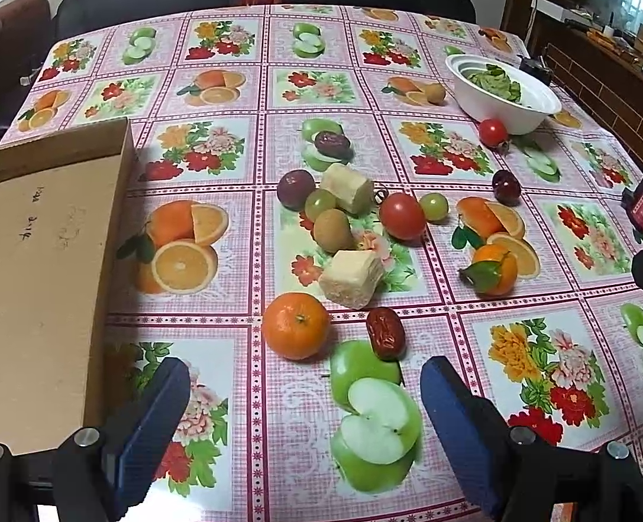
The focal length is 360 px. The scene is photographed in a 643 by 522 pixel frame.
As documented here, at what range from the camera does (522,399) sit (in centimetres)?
18.5

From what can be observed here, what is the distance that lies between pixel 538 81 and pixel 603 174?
0.484 feet

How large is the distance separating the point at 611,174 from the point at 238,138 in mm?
463

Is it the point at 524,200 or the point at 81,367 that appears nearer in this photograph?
the point at 81,367

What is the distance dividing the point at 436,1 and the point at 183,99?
4.698ft

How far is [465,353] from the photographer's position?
20.6 cm

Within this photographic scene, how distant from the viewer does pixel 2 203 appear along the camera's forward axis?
252mm

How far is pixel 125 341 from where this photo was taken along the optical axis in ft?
0.64

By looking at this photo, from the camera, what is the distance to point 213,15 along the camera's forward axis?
0.45m

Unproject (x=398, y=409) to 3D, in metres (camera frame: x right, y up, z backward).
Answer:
(0.042, -0.080, -0.181)

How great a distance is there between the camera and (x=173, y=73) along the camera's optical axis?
1.319 feet

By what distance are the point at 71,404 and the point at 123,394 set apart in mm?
33

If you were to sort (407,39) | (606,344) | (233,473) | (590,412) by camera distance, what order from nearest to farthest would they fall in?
(233,473) < (590,412) < (606,344) < (407,39)

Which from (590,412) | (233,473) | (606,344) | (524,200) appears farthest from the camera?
(524,200)

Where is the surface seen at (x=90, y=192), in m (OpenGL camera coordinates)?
(-0.199, 0.060, -0.267)

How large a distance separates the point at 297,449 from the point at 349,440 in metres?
0.03

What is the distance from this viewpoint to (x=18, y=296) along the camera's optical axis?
0.19m

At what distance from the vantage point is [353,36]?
18.66 inches

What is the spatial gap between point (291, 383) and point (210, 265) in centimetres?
9.8

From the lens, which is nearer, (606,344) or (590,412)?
(590,412)

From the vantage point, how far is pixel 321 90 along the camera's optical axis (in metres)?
0.40

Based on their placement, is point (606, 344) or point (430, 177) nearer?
point (606, 344)

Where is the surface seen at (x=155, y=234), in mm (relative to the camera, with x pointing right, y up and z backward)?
(-122, 20, -249)
